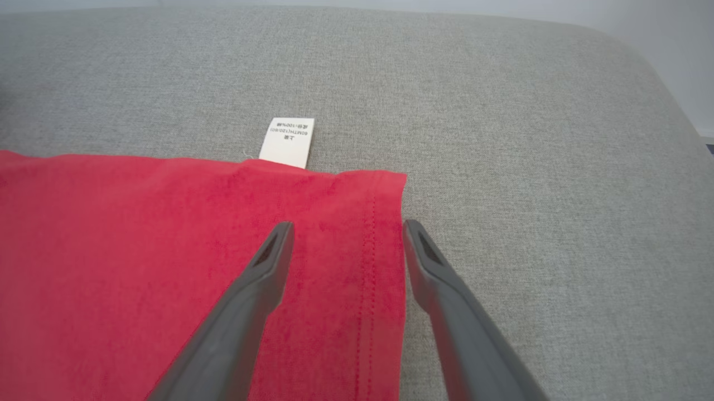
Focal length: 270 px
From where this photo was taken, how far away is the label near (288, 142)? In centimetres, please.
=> about 16.4 cm
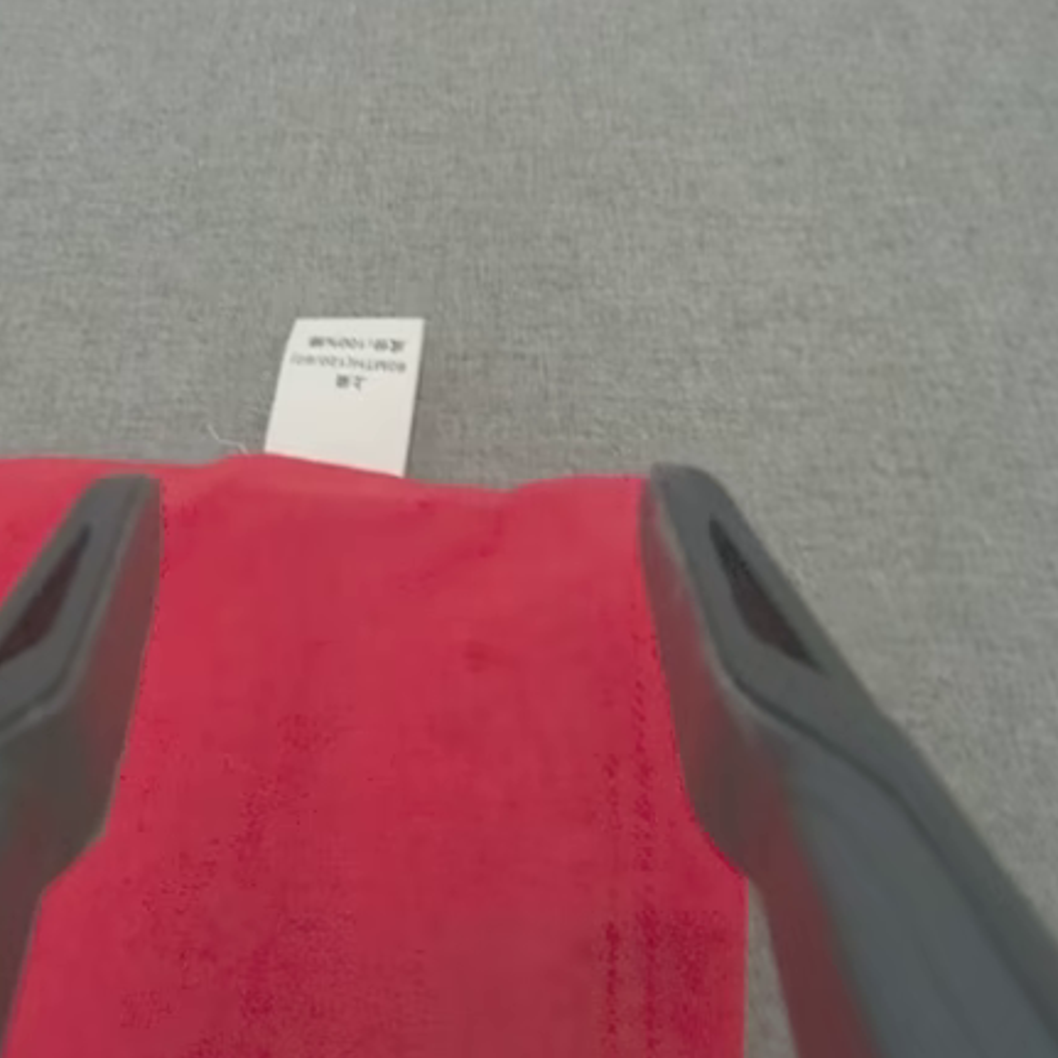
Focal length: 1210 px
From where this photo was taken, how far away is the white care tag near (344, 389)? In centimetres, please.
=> about 23.2 cm
